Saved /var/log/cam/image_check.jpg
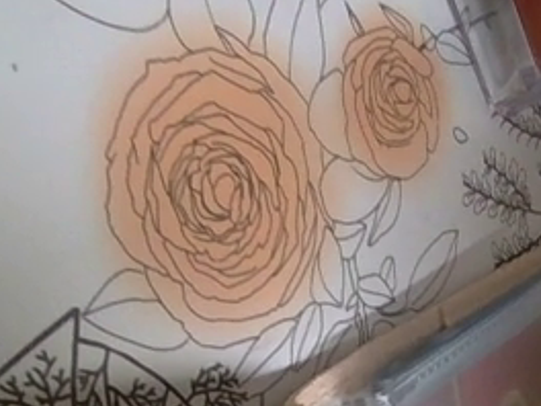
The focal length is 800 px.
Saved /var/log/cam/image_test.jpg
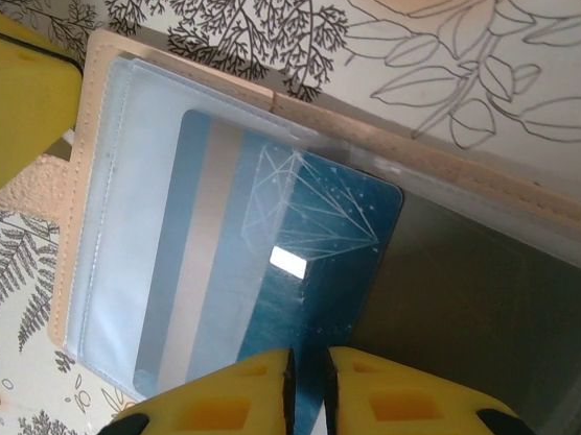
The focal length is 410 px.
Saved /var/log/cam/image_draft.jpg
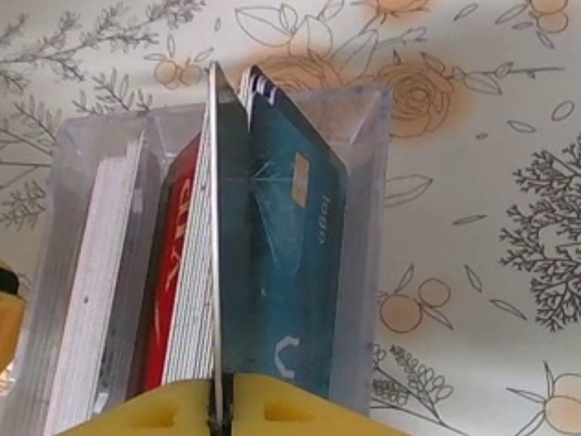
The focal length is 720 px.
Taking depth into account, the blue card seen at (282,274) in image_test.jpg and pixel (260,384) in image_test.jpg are 2.7 centimeters apart.
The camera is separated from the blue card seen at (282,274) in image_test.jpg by 9.4 centimeters.
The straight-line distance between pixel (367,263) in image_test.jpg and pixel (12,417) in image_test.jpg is 17.7 centimeters.
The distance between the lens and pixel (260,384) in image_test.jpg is 7.3 centimeters.
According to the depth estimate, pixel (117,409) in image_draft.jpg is 8.2 centimeters from the camera.
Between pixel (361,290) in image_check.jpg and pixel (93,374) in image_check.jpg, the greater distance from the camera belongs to pixel (361,290) in image_check.jpg.
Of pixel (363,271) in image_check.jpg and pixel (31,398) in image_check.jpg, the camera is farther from pixel (363,271) in image_check.jpg.
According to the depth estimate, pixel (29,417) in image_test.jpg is 17.0 centimeters from the camera.
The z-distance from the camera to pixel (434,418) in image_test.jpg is 6.5 centimeters.
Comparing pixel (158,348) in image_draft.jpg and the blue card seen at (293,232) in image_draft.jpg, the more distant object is pixel (158,348) in image_draft.jpg.
